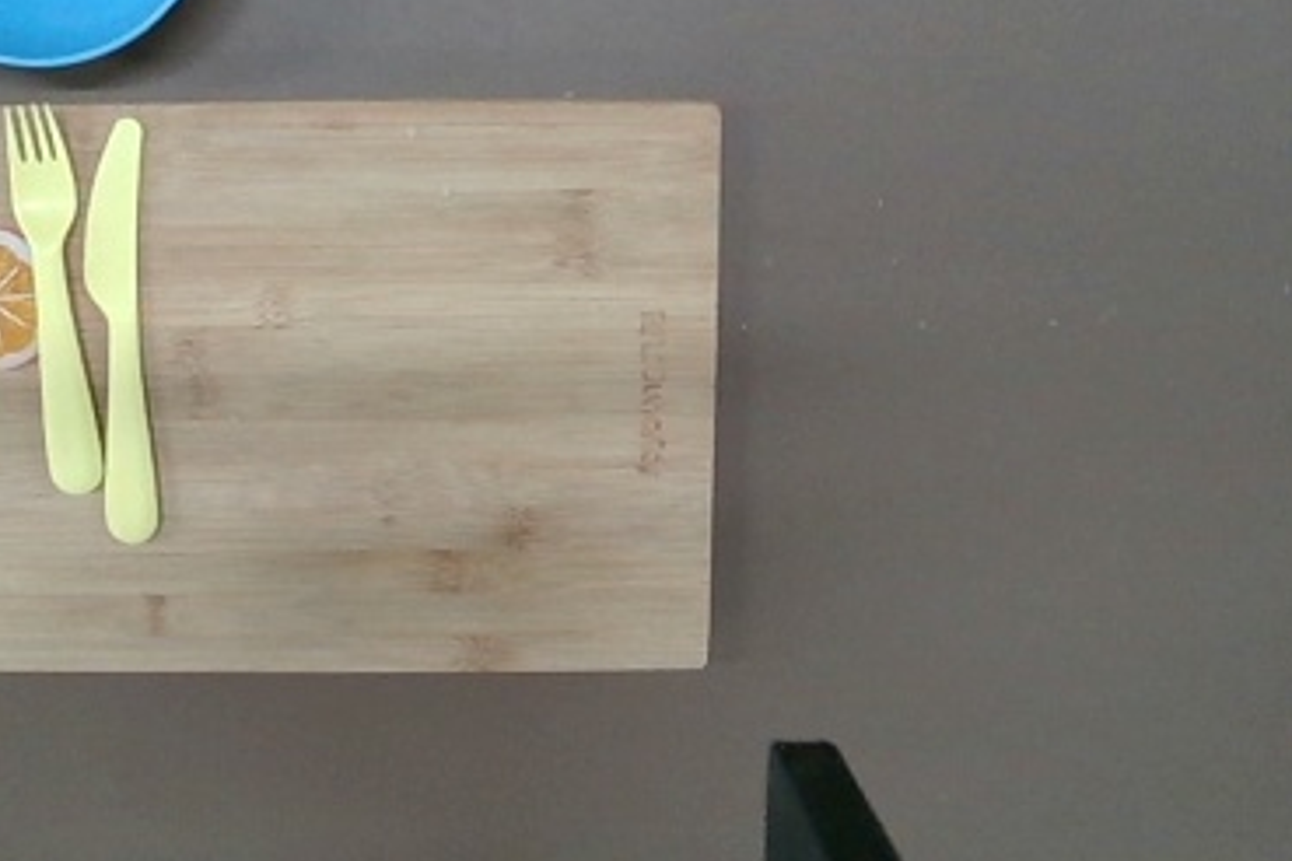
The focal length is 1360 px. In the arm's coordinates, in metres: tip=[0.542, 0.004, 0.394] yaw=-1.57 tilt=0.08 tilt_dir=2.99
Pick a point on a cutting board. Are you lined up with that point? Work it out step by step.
Cutting board: at (432, 316)
Spot straight below the gripper: (442, 252)
Error right in the picture ≈ -0.004 m
Error up in the picture ≈ -0.026 m
Picture right, in the arm's axes = (cos(yaw), sin(yaw)) = (cos(-1.57), sin(-1.57)) = (0.001, -1.000)
Picture up, in the arm's axes = (-sin(yaw), cos(yaw)) = (1.000, 0.001)
Move = error right * picture right + error up * picture up = -0.004 * (0.001, -1.000) + (-0.026) * (1.000, 0.001) = (-0.026, 0.004) m
Target = tip + move = (0.542, 0.004) + (-0.026, 0.004) = (0.516, 0.008) m
Length of the move = sqrt((-0.026)^2 + 0.004^2) = 0.026 m
Lined up (within 0.02 m)? 0.026 >= 0.02, so no
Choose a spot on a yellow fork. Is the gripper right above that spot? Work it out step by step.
Yellow fork: at (43, 190)
Spot straight below the gripper: (442, 252)
Error right in the picture ≈ -0.158 m
Error up in the picture ≈ 0.029 m
Picture right, in the arm's axes = (cos(yaw), sin(yaw)) = (cos(-1.57), sin(-1.57)) = (0.001, -1.000)
Picture up, in the arm's axes = (-sin(yaw), cos(yaw)) = (1.000, 0.001)
Move = error right * picture right + error up * picture up = -0.158 * (0.001, -1.000) + 0.029 * (1.000, 0.001) = (0.029, 0.158) m
Target = tip + move = (0.542, 0.004) + (0.029, 0.158) = (0.571, 0.162) m
Length of the move = sqrt(0.029^2 + 0.158^2) = 0.161 m
Lined up (within 0.02 m)? 0.161 >= 0.02, so no
